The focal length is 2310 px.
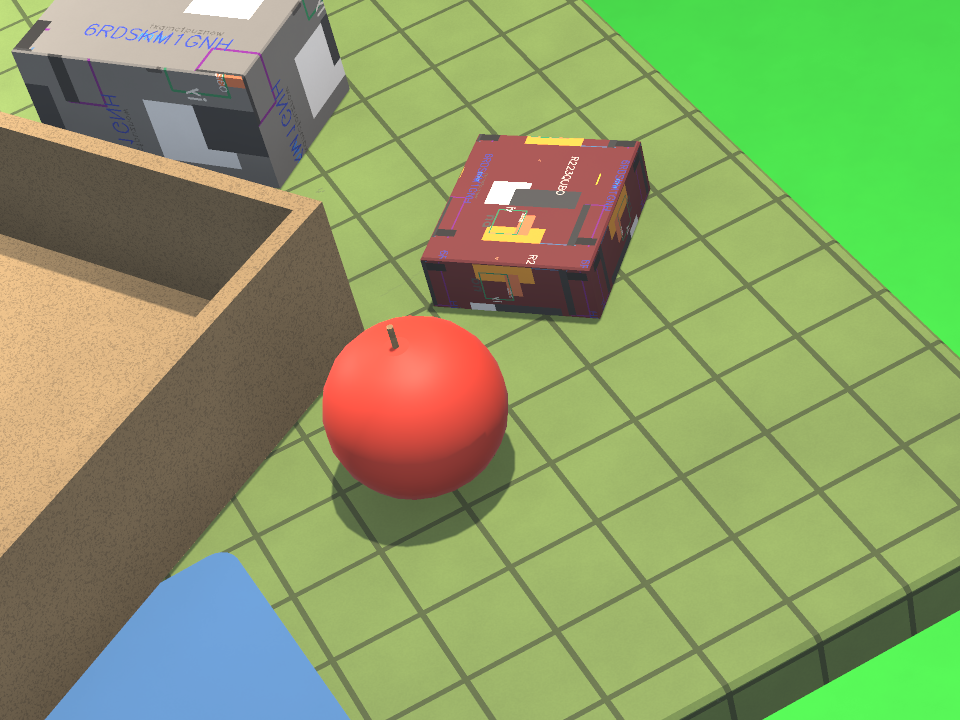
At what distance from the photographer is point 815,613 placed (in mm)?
807

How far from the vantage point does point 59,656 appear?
839mm

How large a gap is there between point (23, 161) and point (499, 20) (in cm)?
24.2

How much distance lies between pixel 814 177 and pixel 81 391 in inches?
43.83

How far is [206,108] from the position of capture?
1018mm

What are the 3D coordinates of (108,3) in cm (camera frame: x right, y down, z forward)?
(-17.0, -16.3, 105.7)

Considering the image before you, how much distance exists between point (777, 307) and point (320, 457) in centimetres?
19.1

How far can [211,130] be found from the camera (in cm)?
102.8

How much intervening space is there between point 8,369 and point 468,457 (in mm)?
236

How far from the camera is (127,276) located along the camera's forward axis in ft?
3.31

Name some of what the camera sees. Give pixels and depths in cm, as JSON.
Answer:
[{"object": "box", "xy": [537, 225], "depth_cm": 94.1}]

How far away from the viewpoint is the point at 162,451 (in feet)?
2.82

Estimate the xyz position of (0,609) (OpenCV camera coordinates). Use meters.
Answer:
(-0.167, 0.087, 0.805)

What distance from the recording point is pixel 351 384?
85.0 cm

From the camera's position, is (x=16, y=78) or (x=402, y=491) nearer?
(x=402, y=491)

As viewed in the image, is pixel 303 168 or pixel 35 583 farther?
pixel 303 168

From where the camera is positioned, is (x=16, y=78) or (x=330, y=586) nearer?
(x=330, y=586)

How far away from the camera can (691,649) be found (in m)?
0.81
